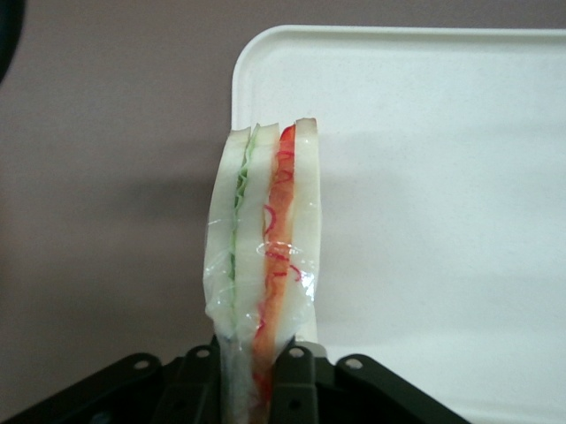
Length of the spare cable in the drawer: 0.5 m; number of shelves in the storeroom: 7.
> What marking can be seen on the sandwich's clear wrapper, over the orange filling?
There are thin, curly red or pink marks there.
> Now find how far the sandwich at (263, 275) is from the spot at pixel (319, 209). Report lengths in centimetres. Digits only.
3.3
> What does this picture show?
A black gripper is holding a plastic-wrapped sandwich over the edge of a white tray.
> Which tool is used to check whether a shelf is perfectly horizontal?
A spirit level
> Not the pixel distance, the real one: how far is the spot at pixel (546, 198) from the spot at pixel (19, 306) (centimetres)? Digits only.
39.6
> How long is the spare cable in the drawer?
The spare cable is 0.5 m long.
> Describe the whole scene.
A wrapped sandwich with white bread and green and red-orange fillings is held between black gripper fingers at the bottom of the view. Behind it, a white tray with rounded corners lies on a plain brownish-grey surface.
